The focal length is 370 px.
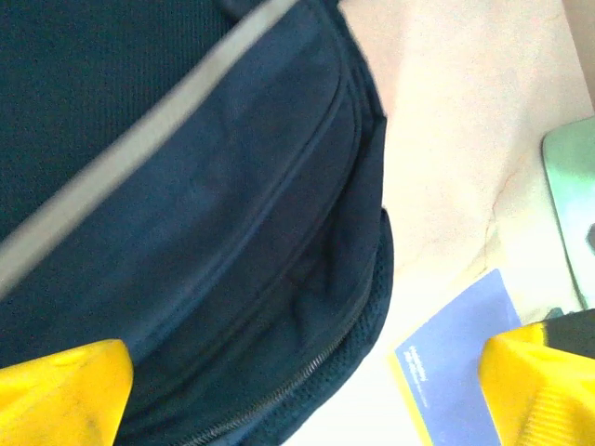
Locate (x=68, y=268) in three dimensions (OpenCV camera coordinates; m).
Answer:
(-0.080, 0.017, 0.127)

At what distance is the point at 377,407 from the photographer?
253mm

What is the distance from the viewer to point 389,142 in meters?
0.296

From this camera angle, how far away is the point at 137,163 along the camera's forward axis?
140 mm

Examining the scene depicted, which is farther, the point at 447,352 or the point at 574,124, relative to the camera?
the point at 574,124

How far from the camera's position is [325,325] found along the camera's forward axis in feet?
0.573

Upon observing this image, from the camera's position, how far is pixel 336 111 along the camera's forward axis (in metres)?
0.189

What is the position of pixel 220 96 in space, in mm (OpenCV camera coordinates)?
(-34, -54, 158)

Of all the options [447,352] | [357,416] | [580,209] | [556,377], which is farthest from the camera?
[580,209]

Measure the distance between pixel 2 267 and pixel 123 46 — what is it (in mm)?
94

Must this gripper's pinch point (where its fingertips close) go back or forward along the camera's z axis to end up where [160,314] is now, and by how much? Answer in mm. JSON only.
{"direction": "forward", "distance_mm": 45}

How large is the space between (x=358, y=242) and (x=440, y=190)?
16.2cm

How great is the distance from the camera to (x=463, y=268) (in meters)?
0.315

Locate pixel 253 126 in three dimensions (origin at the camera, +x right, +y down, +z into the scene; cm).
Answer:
(-2.0, -4.2, 16.4)

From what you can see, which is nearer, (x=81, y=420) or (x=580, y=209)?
(x=81, y=420)

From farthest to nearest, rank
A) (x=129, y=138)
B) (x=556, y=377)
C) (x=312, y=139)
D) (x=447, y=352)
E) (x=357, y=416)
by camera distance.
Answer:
1. (x=447, y=352)
2. (x=357, y=416)
3. (x=312, y=139)
4. (x=129, y=138)
5. (x=556, y=377)

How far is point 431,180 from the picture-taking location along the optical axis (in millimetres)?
313

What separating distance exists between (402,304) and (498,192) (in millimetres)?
168

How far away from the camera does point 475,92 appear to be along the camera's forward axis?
36.4 centimetres

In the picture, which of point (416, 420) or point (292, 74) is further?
point (416, 420)

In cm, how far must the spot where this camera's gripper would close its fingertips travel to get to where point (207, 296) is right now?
7.0

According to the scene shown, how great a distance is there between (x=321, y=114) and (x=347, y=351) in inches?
4.86

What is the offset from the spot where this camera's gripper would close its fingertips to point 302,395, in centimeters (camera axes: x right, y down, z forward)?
(0.0, 5.4, 9.0)

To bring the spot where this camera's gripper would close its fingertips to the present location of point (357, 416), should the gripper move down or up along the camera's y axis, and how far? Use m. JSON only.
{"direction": "down", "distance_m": 0.097}

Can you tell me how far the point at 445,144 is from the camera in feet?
1.079
